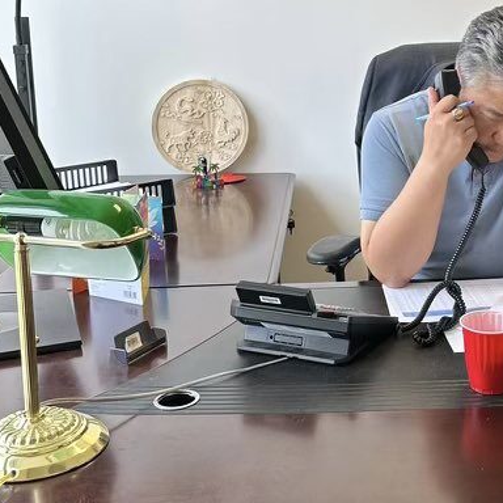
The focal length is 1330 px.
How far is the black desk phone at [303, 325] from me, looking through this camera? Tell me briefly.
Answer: Approximately 1.99 meters.
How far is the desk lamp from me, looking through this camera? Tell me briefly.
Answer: Approximately 1.82 meters.
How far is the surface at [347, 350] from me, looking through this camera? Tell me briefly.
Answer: Approximately 1.97 meters.
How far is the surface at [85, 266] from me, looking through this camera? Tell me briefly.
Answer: Approximately 1.80 meters.
